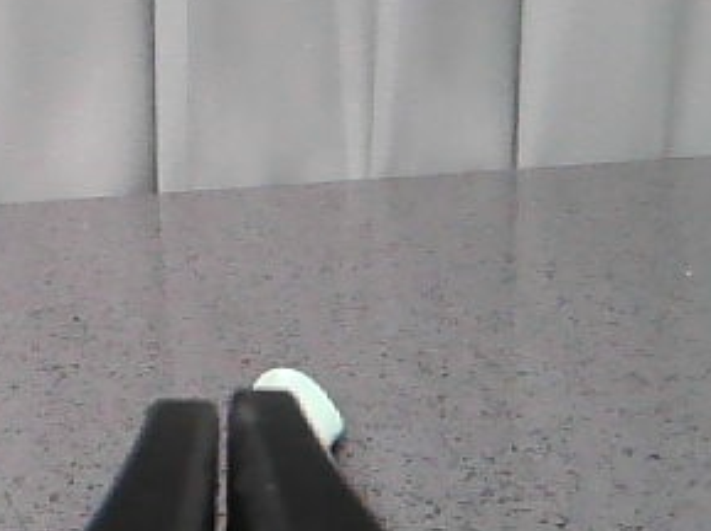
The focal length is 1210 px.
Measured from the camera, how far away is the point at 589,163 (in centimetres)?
80.2

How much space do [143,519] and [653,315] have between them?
0.488 meters

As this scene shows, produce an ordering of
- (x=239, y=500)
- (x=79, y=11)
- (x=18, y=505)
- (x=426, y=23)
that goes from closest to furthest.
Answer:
(x=239, y=500) → (x=18, y=505) → (x=79, y=11) → (x=426, y=23)

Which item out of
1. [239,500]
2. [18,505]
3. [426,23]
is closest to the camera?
[239,500]

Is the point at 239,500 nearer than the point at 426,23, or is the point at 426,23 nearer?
the point at 239,500

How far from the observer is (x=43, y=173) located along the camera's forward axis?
726 millimetres

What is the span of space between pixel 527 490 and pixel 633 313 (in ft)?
0.555

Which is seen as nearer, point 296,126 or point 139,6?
point 139,6

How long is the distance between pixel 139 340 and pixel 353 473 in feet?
0.466

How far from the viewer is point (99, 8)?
2.315ft

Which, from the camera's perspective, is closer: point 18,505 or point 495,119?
point 18,505

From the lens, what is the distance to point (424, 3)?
74.3 centimetres

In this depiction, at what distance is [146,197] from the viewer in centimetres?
73.0

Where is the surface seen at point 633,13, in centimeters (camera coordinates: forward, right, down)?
(77.3, 17.2, -15.8)

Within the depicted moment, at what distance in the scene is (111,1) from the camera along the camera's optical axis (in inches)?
27.80

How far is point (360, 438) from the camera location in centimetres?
44.3

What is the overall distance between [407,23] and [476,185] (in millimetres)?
108

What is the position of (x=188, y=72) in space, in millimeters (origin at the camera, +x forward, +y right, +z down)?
(719, -100, -116)

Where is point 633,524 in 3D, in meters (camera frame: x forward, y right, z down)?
(0.396, 0.084, 0.079)

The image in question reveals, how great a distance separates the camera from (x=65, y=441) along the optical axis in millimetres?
438

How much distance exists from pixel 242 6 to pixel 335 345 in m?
0.282

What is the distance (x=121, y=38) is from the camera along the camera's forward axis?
714 mm

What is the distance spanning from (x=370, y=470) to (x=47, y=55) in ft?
1.282
